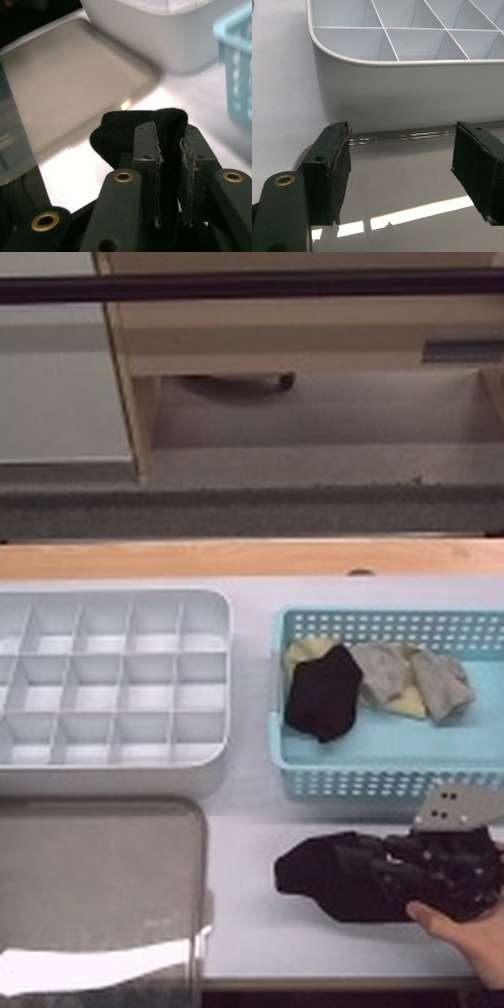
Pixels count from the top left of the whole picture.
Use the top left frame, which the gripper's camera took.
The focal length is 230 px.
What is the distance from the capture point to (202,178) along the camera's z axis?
76 millimetres

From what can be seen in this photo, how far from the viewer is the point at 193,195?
77mm

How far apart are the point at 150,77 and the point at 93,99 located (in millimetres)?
74

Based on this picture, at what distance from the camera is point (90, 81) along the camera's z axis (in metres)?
0.31

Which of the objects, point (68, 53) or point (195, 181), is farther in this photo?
point (68, 53)

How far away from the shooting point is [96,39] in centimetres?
38.9

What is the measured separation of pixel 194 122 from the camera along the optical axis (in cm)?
21.1

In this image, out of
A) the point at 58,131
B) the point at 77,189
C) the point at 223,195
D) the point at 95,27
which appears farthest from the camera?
the point at 95,27

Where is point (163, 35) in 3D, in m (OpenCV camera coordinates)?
(0.038, -0.093, 0.230)

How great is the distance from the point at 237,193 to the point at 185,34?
0.19m

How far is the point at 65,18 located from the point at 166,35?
0.36 metres

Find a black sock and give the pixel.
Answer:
[162, 130]

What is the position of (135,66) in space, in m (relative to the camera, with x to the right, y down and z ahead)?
(0.014, -0.078, 0.300)

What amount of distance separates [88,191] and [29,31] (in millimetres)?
431

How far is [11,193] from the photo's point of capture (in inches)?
13.93

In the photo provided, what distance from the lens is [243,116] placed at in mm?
180

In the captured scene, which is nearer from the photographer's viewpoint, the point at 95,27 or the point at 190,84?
the point at 190,84

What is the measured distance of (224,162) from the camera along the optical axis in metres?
0.17
